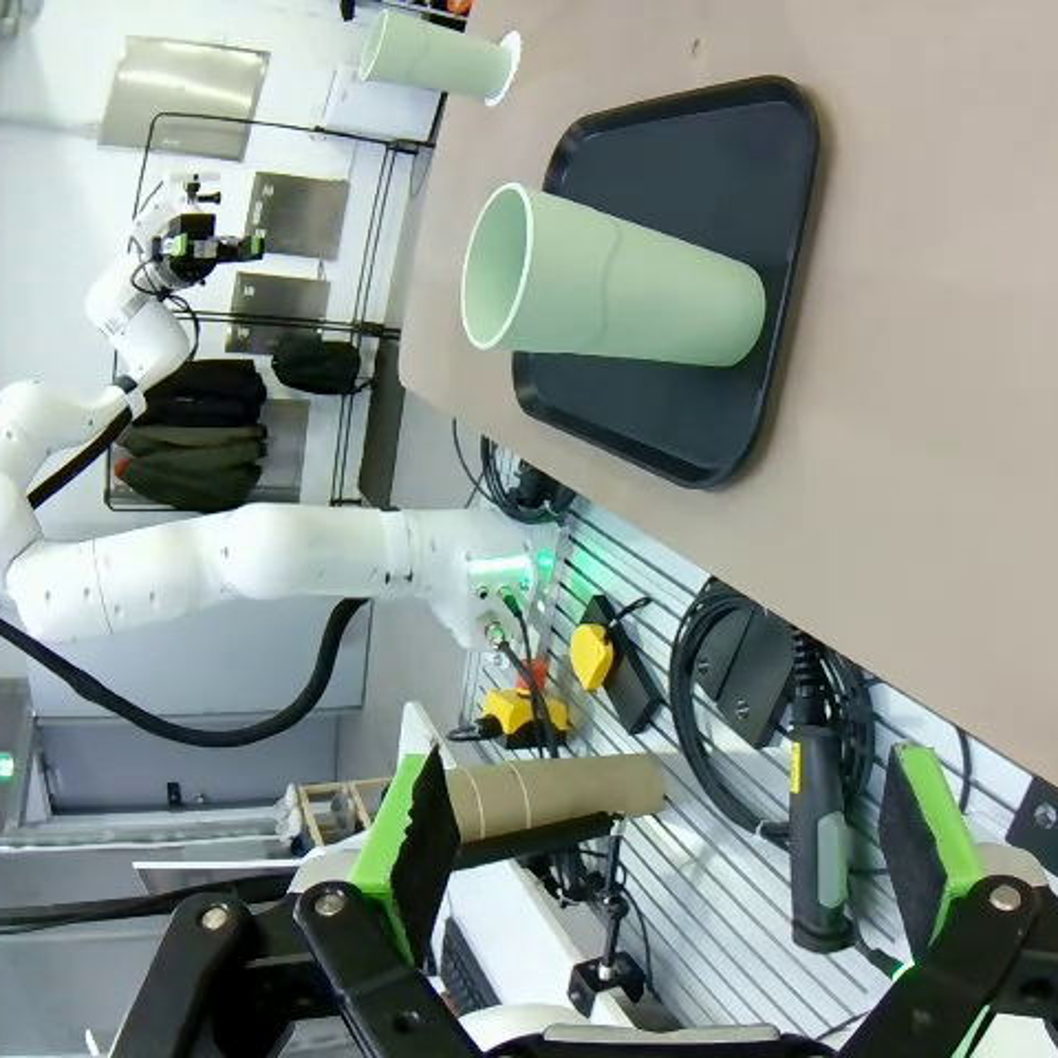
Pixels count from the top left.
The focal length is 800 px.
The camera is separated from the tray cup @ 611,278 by 38.4 centimetres.
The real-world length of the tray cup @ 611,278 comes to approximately 17.2 centimetres.
